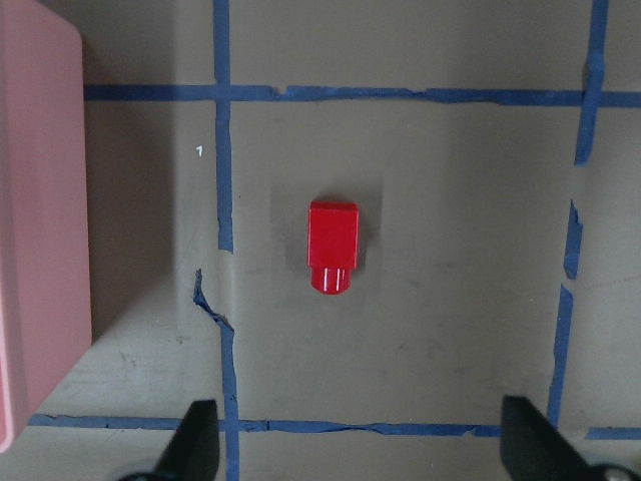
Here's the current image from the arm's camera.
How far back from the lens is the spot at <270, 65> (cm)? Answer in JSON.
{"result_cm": 29.4}
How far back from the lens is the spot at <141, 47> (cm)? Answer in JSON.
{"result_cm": 29.3}
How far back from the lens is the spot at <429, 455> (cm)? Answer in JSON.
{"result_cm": 35.1}
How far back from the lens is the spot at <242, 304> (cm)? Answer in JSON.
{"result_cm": 32.8}
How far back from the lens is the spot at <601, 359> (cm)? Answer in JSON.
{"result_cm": 33.3}
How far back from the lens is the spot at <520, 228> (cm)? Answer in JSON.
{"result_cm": 31.4}
